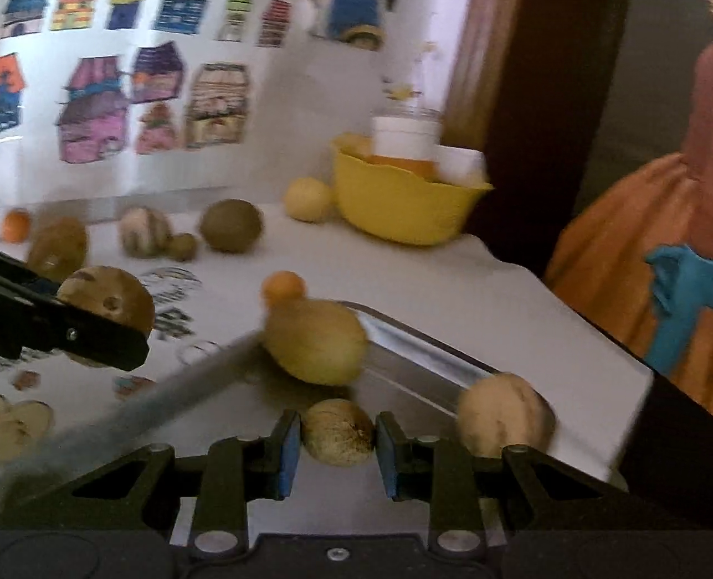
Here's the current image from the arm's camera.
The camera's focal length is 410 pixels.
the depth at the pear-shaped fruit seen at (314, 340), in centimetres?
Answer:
It's roughly 24.3 cm from the lens.
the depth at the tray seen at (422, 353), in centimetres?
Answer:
It's roughly 31.0 cm from the lens.
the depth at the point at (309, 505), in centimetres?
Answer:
It's roughly 18.7 cm from the lens.
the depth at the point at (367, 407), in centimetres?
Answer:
It's roughly 25.8 cm from the lens.
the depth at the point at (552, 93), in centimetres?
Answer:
It's roughly 61.9 cm from the lens.
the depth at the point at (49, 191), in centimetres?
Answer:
It's roughly 33.1 cm from the lens.
